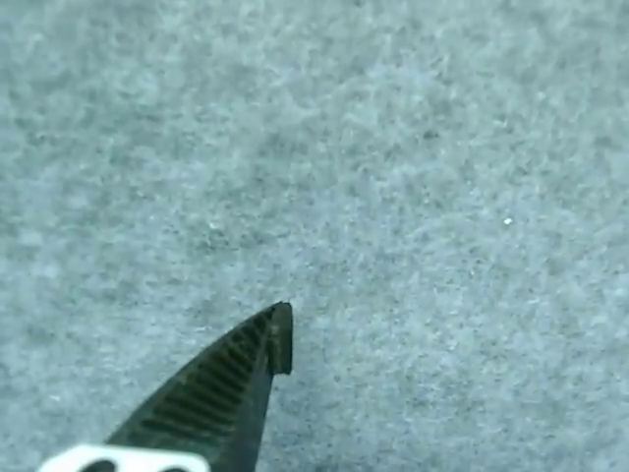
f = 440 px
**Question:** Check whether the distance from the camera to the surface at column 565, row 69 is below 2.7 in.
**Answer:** no

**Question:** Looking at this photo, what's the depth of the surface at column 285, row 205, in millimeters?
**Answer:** 121 mm

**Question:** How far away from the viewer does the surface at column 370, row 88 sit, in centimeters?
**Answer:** 11.7 cm

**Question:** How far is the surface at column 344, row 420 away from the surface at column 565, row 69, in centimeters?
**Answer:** 11.8 cm

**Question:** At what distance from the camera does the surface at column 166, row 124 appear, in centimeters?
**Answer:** 11.5 cm

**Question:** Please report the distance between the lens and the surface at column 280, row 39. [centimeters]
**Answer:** 11.4 cm

